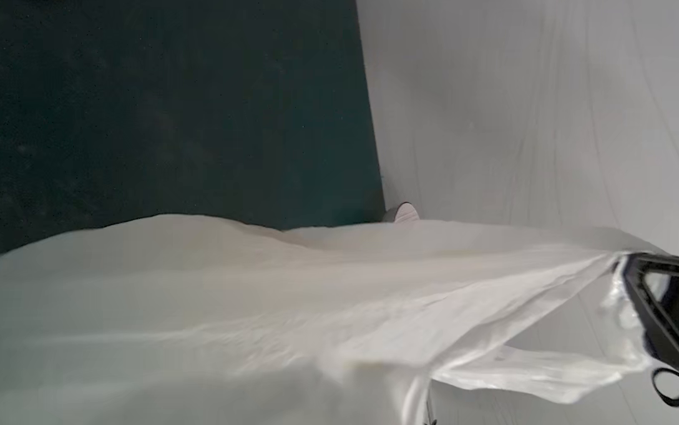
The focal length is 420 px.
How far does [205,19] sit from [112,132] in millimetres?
158

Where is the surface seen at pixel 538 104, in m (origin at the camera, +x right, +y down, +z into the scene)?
(0.298, -0.150, 0.625)

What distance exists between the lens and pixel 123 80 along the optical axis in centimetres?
36.7

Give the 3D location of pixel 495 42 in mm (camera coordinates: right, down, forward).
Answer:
(239, -241, 644)

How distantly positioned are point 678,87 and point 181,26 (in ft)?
1.976

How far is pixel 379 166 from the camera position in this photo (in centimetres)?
71.7

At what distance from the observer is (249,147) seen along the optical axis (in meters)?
0.476

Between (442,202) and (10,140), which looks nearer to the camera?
(10,140)

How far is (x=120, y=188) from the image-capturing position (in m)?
0.356

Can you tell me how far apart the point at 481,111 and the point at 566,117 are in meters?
0.124

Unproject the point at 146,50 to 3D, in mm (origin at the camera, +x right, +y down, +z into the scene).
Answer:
(-171, -134, 387)

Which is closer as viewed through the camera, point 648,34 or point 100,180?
point 100,180

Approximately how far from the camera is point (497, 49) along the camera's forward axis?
0.644 metres

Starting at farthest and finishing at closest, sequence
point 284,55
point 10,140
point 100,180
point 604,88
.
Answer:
1. point 604,88
2. point 284,55
3. point 100,180
4. point 10,140

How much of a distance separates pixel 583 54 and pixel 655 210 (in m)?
0.227

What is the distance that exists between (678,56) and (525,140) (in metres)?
0.204

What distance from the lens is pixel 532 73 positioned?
62.4 cm

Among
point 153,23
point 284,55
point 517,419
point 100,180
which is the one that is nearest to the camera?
point 100,180

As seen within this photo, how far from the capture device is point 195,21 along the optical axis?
17.00 inches

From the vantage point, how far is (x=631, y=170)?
1.887 feet

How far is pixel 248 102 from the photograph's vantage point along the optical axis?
0.482 meters

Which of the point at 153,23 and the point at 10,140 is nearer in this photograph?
the point at 10,140

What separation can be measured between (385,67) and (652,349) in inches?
23.13
